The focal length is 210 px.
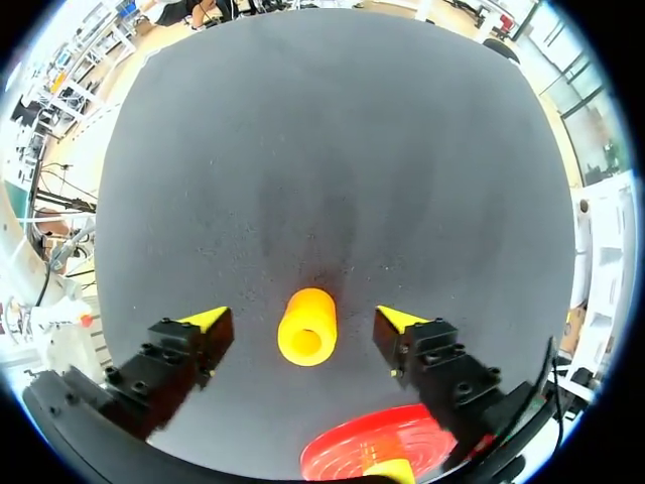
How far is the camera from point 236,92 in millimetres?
155

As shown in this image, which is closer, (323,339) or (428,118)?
(323,339)

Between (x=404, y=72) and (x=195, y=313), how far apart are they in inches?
11.27

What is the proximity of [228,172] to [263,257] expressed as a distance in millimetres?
70

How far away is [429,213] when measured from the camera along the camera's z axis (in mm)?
138

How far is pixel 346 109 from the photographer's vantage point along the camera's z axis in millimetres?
147

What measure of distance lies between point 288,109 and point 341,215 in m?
0.096

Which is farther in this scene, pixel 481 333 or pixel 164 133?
pixel 164 133

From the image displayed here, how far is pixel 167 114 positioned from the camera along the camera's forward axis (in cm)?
15.9

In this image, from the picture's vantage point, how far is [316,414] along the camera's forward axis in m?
0.132

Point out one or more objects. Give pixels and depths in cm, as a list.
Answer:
- orange cylinder (307, 325): 8.8 cm

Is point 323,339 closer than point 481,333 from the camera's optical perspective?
Yes

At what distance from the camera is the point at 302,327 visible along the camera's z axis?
0.088m

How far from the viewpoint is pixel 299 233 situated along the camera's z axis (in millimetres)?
143

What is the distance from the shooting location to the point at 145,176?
0.155 m

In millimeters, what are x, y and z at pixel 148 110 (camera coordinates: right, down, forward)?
(-190, -147, 163)

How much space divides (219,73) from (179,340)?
234 millimetres

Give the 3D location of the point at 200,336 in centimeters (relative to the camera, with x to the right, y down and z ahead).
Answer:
(-4.4, 4.1, 7.1)
